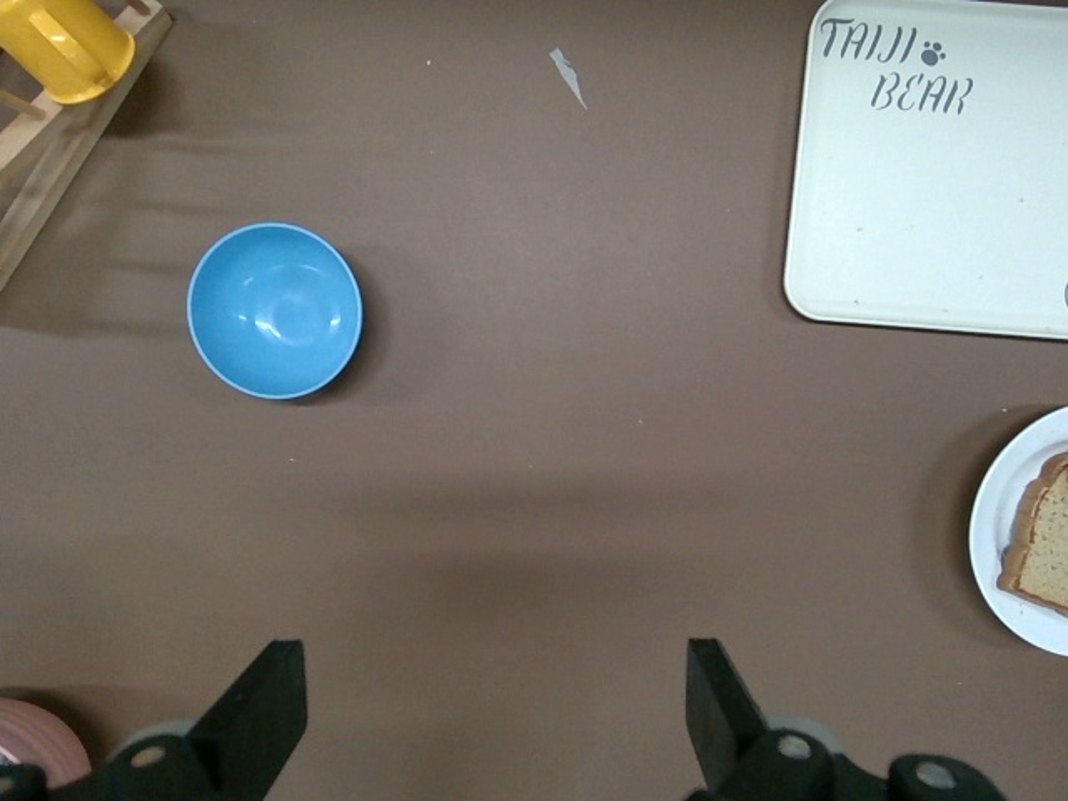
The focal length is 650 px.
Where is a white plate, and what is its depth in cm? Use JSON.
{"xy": [1043, 626], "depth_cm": 55.5}
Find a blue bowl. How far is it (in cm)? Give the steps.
Pixel: (276, 307)
Edges: (274, 222), (274, 397)
Size in the image = 397 - 222 = 175 px
True size ~ 13.7 cm
Depth = focal length * true size / size in the image = 650 * 13.7 / 175 = 50.9 cm
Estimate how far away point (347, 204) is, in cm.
53.9
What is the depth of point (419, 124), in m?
0.53
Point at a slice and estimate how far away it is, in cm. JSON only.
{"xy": [1037, 554], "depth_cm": 53.0}
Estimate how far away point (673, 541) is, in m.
0.57
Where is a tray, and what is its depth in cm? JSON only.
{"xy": [928, 216], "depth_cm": 54.3}
